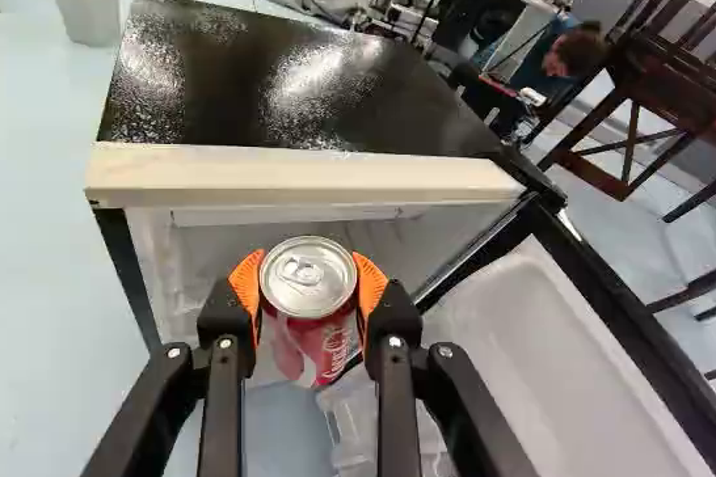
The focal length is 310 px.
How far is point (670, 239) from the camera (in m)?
2.08
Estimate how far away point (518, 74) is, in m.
1.46
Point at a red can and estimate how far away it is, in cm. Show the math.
Pixel: (307, 274)
Edges: (266, 312), (353, 310)
Size in the image = sqrt((353 - 266)^2 + (312 - 310)^2) = 87 px
True size ≈ 4.5 cm
Distance from the camera = focal length * true size / size in the image = 310 * 4.5 / 87 = 16.0 cm
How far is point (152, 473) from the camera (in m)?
0.10
